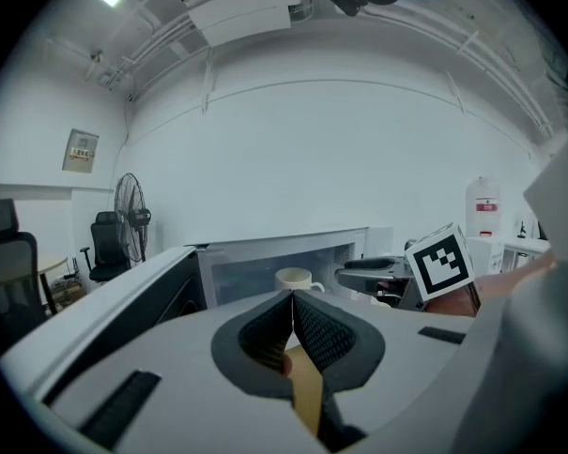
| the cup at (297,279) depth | 299 millimeters |
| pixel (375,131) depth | 789 millimeters |
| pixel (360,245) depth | 293 millimeters |
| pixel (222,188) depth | 1040 millimeters |
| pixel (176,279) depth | 94 millimeters |
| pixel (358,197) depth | 867 millimeters |
